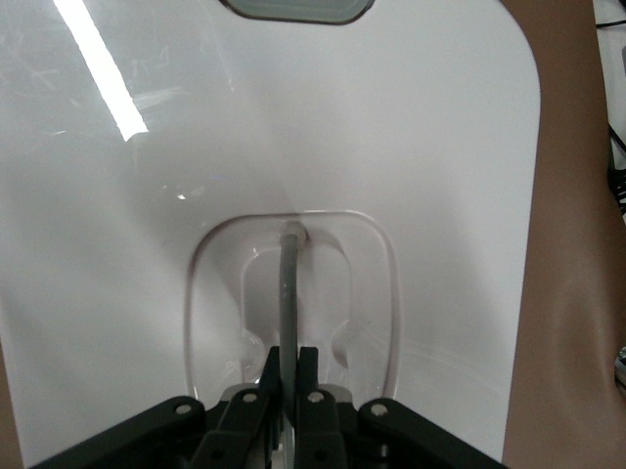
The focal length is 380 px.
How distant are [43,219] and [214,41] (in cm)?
10.6

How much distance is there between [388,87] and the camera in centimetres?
15.0

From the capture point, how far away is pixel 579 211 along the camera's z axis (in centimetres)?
46.9

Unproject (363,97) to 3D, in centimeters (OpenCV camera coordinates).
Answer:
(1.9, -5.7, 15.2)

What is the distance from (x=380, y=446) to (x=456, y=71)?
13.6 centimetres

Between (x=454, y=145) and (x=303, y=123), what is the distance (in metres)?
0.063

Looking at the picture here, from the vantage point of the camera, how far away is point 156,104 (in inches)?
5.93

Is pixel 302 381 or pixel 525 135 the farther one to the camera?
pixel 525 135

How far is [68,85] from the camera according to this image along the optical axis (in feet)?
0.478

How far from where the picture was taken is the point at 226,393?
0.410 feet

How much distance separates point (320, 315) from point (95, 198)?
4.33 inches

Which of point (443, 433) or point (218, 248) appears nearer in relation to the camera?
point (443, 433)

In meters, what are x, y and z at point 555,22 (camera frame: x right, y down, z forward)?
(0.252, -0.228, 0.397)

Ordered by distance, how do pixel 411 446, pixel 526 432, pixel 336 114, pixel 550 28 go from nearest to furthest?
pixel 411 446
pixel 336 114
pixel 550 28
pixel 526 432

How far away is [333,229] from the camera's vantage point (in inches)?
6.66

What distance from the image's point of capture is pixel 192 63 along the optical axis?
5.72 inches

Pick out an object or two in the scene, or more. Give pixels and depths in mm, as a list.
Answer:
- thin grey handle bar (289, 294): 134 mm
- lid (440, 147): 158 mm

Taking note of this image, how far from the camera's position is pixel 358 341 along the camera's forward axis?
17.5 centimetres
